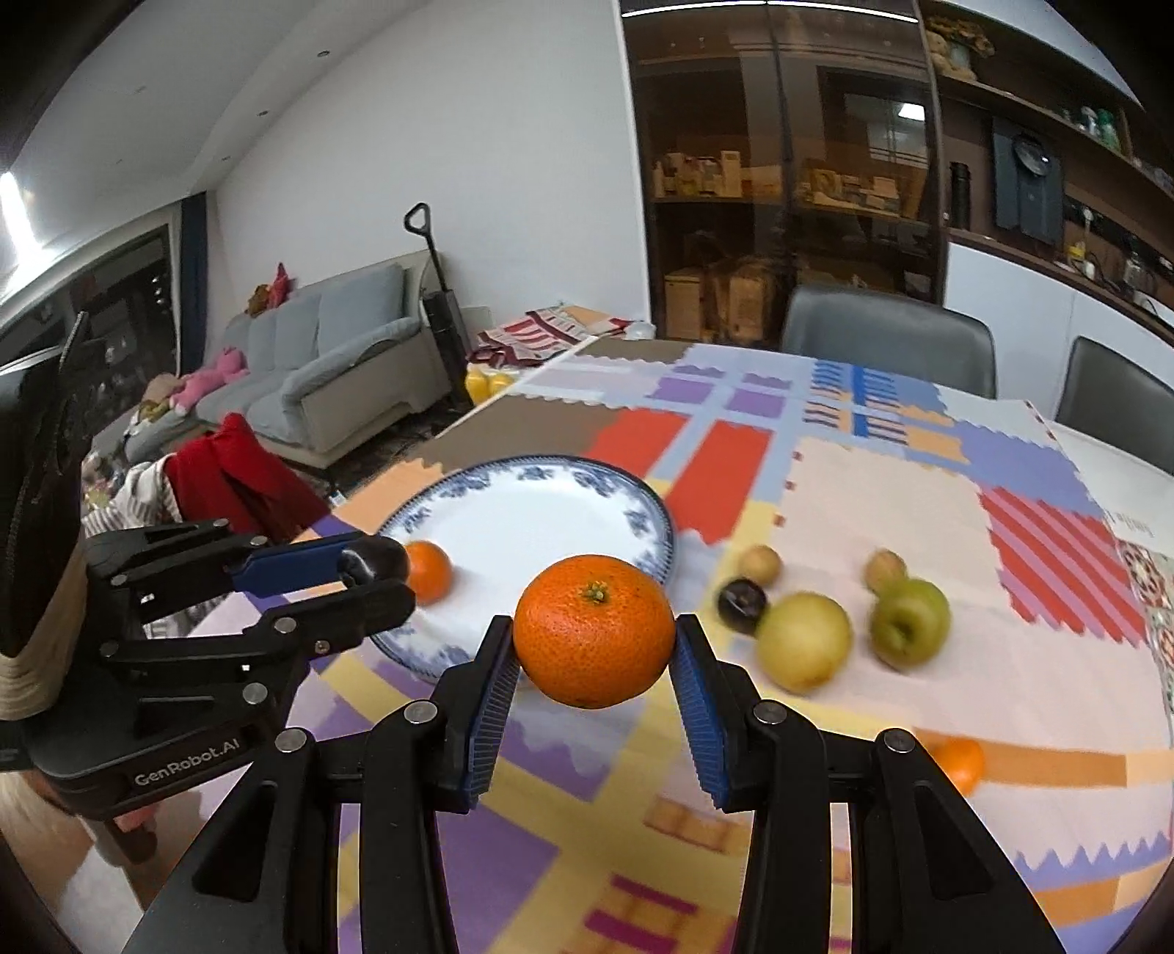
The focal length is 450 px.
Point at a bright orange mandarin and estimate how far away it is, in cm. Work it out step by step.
Position in the image: (593, 621)
Endpoints: (520, 660), (667, 600)
Size in pixels = sqrt((667 - 520)^2 + (660 - 600)^2) = 159 px
Physical size: about 3.9 cm
Depth = focal length * physical size / size in pixels = 450 * 3.9 / 159 = 11.0 cm
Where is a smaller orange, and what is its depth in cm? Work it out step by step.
Position in the image: (430, 568)
Endpoints: (428, 541), (430, 603)
Size in pixels = sqrt((430 - 428)^2 + (603 - 541)^2) = 62 px
Physical size: about 3.8 cm
Depth = focal length * physical size / size in pixels = 450 * 3.8 / 62 = 27.6 cm
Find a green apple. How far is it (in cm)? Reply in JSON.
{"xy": [910, 614], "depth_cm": 18.0}
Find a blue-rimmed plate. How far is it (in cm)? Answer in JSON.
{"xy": [507, 518], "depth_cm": 33.4}
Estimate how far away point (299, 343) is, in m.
2.282
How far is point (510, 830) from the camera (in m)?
0.160
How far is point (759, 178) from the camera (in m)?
0.946
